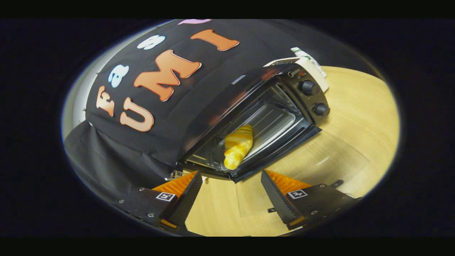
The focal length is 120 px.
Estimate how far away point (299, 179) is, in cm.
20.5
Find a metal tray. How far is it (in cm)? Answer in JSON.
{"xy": [273, 124], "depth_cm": 26.2}
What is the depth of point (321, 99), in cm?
16.3
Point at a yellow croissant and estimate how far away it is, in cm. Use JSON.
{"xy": [239, 145], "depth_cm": 27.0}
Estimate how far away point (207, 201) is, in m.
0.386
